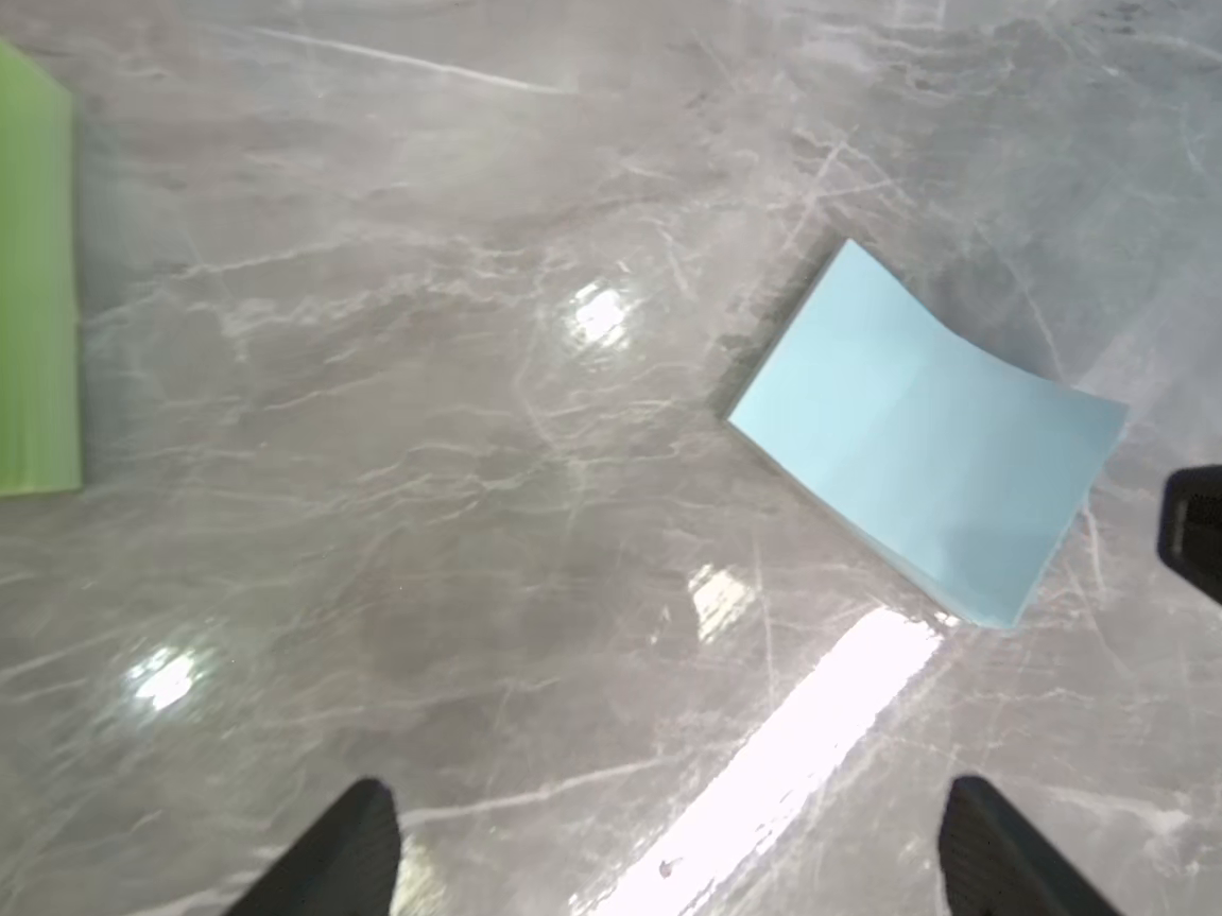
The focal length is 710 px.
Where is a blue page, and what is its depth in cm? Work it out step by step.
Pixel: (954, 453)
Edges: (773, 348), (1067, 527)
Apparent span = sqrt((1067 - 773)^2 + (527 - 348)^2) = 344 px
True span: about 8.1 cm
Distance from the camera = focal length * true span / apparent span = 710 * 8.1 / 344 = 16.7 cm
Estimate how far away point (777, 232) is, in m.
0.18
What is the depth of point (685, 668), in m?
0.17
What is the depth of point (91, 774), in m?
0.14
